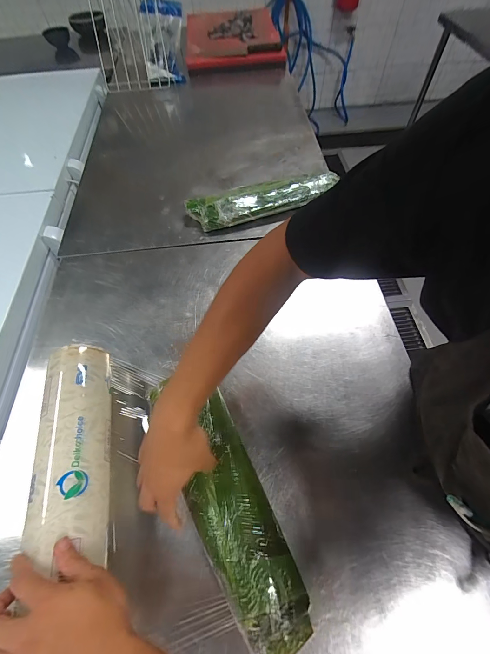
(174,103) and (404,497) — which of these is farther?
(174,103)

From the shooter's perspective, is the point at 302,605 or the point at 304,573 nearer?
the point at 302,605

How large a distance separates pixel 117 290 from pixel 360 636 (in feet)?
2.197

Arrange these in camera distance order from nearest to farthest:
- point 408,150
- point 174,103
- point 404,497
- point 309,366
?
1. point 408,150
2. point 404,497
3. point 309,366
4. point 174,103

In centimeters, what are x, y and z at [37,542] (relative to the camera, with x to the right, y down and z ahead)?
(-23.3, 24.2, 32.4)

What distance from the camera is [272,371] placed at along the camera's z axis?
20.10 inches

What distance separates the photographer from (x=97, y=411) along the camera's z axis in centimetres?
42.2

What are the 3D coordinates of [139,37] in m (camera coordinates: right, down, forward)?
(-0.441, -1.210, 1.207)

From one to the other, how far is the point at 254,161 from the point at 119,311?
0.605 metres

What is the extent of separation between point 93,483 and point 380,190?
0.474 m

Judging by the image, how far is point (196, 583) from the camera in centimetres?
36.7

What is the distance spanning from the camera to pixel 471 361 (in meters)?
0.278

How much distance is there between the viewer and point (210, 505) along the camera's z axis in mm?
368

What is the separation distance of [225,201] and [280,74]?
922 mm

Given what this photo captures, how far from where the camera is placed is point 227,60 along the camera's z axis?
1188mm

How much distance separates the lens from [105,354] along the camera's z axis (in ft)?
1.564

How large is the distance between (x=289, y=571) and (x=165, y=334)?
0.409 m

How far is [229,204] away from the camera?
67.1 centimetres

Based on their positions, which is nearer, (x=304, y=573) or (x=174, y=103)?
(x=304, y=573)

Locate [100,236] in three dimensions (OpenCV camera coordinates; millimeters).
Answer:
(-358, -223, 715)

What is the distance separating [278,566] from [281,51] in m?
1.563

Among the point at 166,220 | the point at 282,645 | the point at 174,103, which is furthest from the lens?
the point at 174,103

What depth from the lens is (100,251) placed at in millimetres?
702
